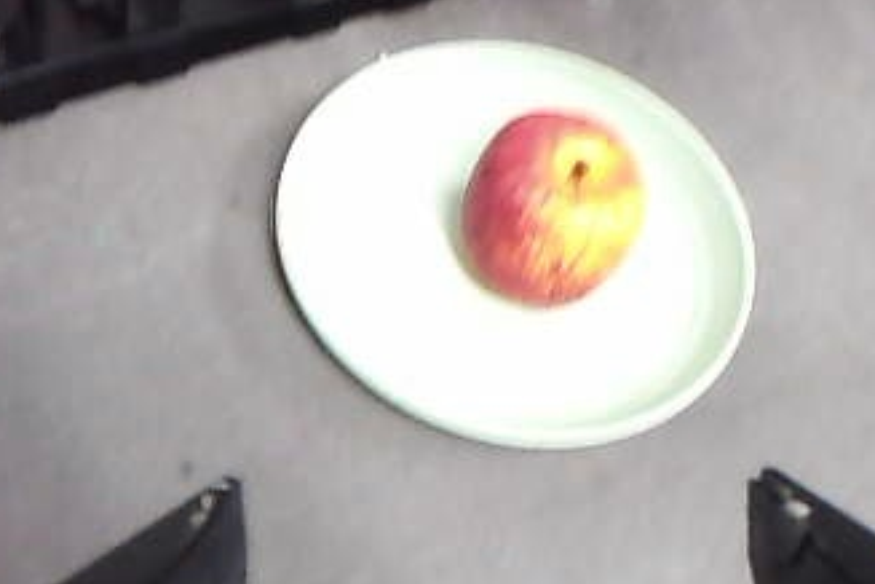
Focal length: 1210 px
(1) Is the statement that the apple at pixel (552, 202) outsizes the cream-white plate at pixel (590, 373) in real life untrue?
Solution: yes
(2) If someone blew on the cream-white plate at pixel (590, 373) from the side facing away from the middle of the photo, which way would it drift in the image, right or left?
Solution: left
(3) Which would you need a smaller bag to carry, the cream-white plate at pixel (590, 373) or the apple at pixel (552, 202)?
Solution: the apple
